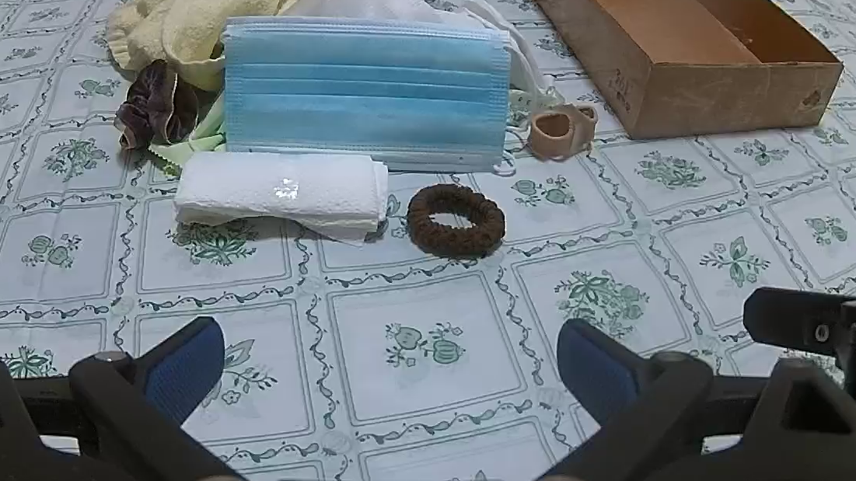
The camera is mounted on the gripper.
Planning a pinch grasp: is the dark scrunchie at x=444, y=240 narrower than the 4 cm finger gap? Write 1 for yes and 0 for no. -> 0
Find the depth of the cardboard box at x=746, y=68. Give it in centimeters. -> 36.7 cm from the camera.
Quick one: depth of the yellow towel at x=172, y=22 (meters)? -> 0.352 m.
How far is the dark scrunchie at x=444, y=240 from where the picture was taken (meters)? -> It's about 0.314 m away.
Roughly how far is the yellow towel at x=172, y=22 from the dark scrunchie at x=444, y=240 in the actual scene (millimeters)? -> About 223 mm apart.
